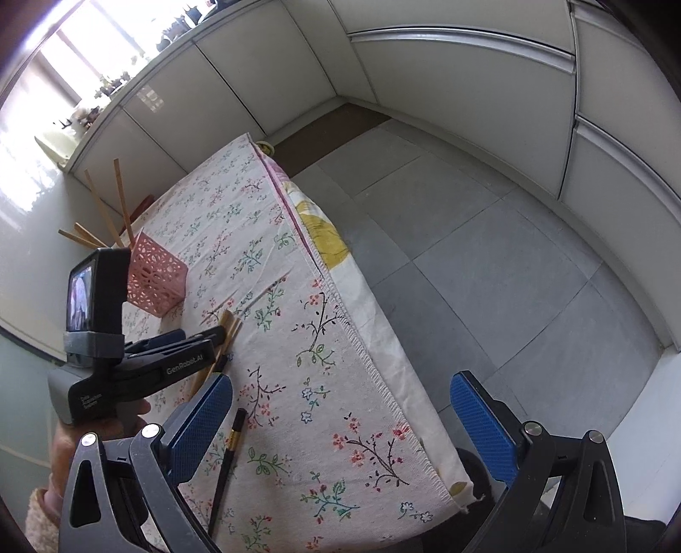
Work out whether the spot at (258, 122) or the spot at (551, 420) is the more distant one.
The spot at (258, 122), I'd say.

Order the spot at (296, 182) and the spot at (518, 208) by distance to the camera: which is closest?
It's the spot at (518, 208).

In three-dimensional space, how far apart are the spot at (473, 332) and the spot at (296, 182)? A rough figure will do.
roughly 0.77 m

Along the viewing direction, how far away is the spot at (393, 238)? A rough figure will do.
0.61 m.

